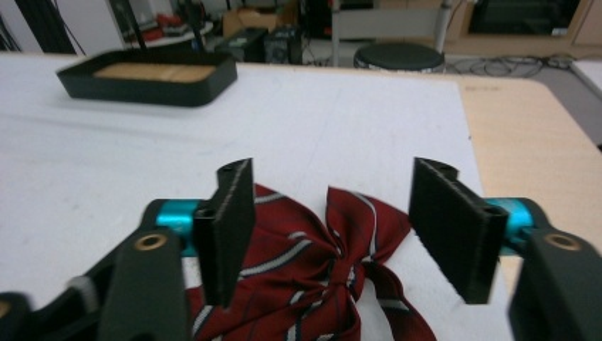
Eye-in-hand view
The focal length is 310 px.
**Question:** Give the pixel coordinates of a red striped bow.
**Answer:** (320, 262)

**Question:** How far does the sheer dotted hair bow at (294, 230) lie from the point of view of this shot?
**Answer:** No sheer dotted hair bow in view, so I can't say.

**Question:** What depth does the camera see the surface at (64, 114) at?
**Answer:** I'd estimate 33.9 cm.

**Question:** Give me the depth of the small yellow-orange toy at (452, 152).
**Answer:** I can't see the small yellow-orange toy here.

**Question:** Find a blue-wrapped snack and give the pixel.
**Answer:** This image doesn't seem to have a blue-wrapped snack in it.

